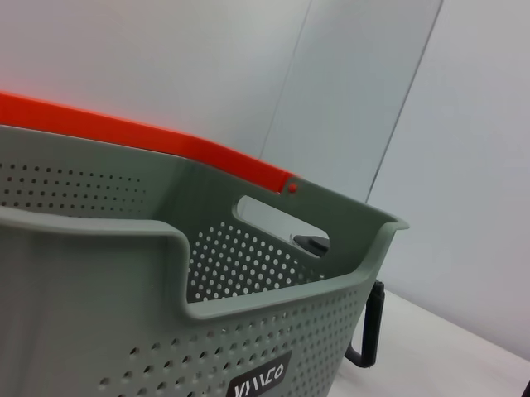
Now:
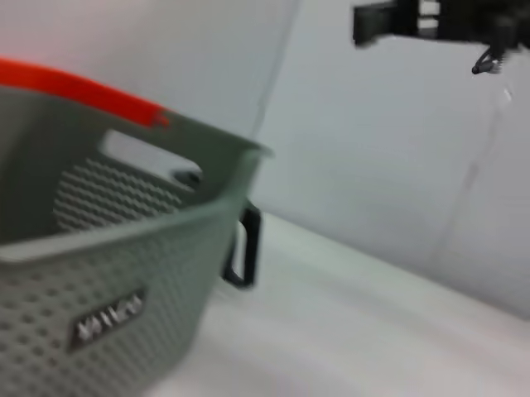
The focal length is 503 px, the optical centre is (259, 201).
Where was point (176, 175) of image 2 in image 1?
[297, 240]
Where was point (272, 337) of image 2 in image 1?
out of view
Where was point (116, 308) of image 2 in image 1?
[264, 373]
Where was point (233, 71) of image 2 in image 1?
[351, 143]
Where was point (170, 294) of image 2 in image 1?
[307, 363]
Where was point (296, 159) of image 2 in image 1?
[411, 231]
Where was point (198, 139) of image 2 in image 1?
[329, 209]
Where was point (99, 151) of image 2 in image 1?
[233, 215]
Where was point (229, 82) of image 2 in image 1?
[348, 153]
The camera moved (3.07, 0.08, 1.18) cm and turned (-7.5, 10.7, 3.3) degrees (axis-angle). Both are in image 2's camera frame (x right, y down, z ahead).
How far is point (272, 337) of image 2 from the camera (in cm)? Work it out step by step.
Match in image 1: out of view, so can't triangulate
Estimated depth ≈ 51.1 cm
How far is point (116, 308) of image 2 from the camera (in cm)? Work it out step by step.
Match in image 1: (264, 373)
Lens distortion: small
Corrected for the turn = (264, 373) rotated by (7.5, -10.7, -3.3) degrees = (178, 306)
Shift in x = 178 - 116 = 62 px
Pixels from centre = 178 - 259 = -81 px
Depth = (focal length · move right - pixels from centre · move ahead) / shift = (503 · 3.07 - (-81) · 1.18) / 62 = (1544.21 - (-95.58)) / 62 = 1639.79 / 62 = 26.4 cm
